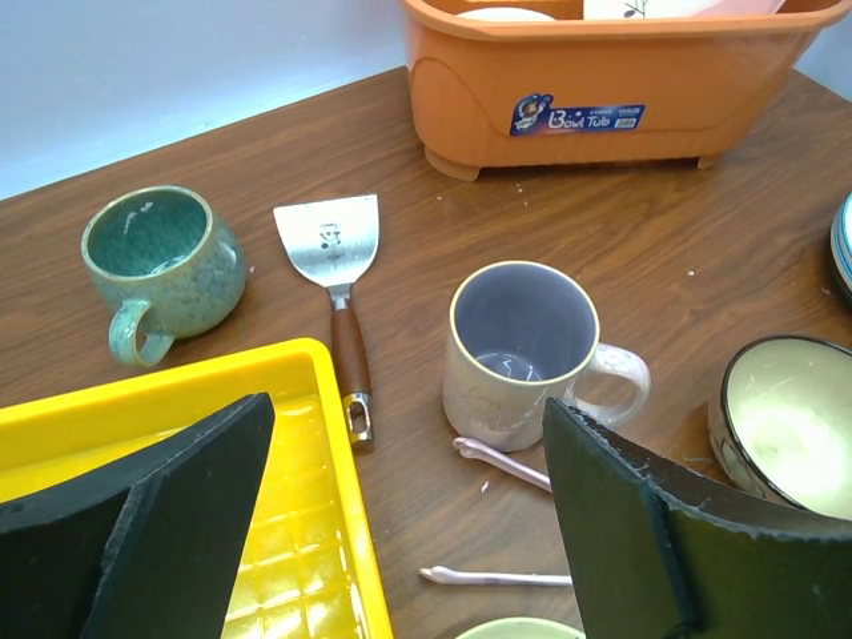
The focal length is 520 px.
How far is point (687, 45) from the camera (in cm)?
40.3
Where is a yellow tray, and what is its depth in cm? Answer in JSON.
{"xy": [309, 585], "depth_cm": 32.2}
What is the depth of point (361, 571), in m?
0.27
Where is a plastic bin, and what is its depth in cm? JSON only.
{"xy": [573, 89], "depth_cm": 43.0}
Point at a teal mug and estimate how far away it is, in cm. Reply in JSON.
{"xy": [155, 278], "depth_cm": 34.9}
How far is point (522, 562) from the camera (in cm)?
33.4
